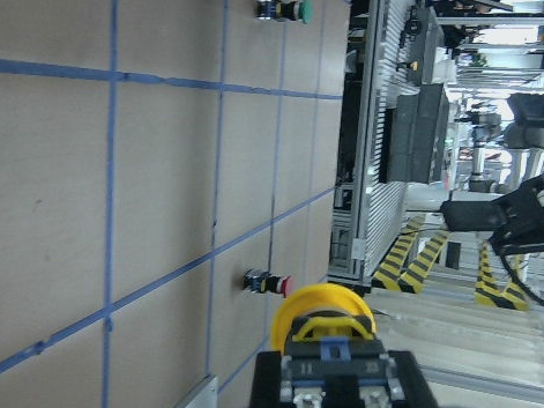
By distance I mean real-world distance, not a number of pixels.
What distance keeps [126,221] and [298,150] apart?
59.5 centimetres

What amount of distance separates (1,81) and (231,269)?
0.561 meters

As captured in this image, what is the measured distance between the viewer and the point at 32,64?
497 millimetres

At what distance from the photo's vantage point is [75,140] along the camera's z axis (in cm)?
57.0

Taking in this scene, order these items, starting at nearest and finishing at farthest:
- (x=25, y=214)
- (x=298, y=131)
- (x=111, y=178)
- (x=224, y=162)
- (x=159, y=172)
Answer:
(x=25, y=214)
(x=111, y=178)
(x=159, y=172)
(x=224, y=162)
(x=298, y=131)

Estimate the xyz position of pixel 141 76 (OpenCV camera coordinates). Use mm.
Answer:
(-158, -154, 650)

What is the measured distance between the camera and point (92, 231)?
2.026 feet

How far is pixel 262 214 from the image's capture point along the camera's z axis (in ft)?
3.439

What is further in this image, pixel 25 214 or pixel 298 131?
pixel 298 131

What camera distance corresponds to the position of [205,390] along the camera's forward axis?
0.886m

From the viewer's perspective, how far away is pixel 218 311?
93.1 centimetres

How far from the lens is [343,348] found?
0.157 metres

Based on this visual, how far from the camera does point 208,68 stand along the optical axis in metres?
0.799

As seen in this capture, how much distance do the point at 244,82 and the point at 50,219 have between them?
45.8 cm

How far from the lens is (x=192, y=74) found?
0.759 metres

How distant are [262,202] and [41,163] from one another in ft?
1.819

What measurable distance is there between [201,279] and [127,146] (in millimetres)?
296

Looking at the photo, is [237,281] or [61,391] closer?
[61,391]

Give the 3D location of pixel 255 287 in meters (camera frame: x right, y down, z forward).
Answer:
(-0.029, 0.152, 0.987)

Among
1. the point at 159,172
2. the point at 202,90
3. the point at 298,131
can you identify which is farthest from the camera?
the point at 298,131

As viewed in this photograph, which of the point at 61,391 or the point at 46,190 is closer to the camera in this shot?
the point at 46,190

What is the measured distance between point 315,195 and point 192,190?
569 mm

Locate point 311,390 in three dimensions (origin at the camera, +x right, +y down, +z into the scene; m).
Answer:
(0.010, 0.048, 0.138)
